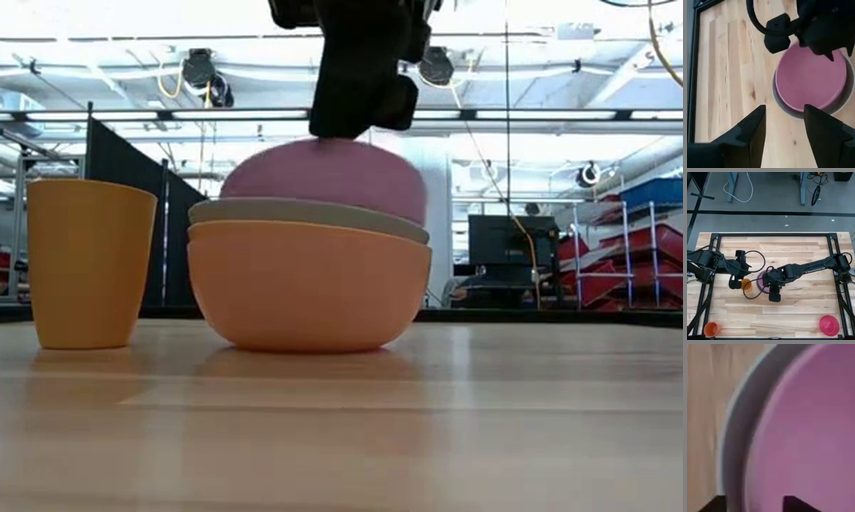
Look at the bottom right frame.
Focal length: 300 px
The spot at pixel (720, 352): more than 18 centimeters from the lens or not? Yes
How far back from the lens is the grey bowl at (739, 445)? (in centimeters) Approximately 14.5 centimeters
Can you measure the grey bowl at (739, 445) to the spot at pixel (786, 367)? (in centimeters) Approximately 4.4 centimeters
Which is the closer of the two, the spot at pixel (808, 345) or the spot at pixel (687, 484)? The spot at pixel (808, 345)
How far is the spot at pixel (786, 367) from me, looking through this camera? (in centimeters) Approximately 14.8 centimeters
Distance of the spot at pixel (768, 454) from the lens? (in centimeters) Approximately 14.1 centimeters
How far into the scene is the spot at pixel (786, 381), counting from the camera? (in centimeters) Approximately 14.1 centimeters
How far is the spot at pixel (687, 484) away from the spot at pixel (786, 381)? (in centimeters) Approximately 13.7 centimeters
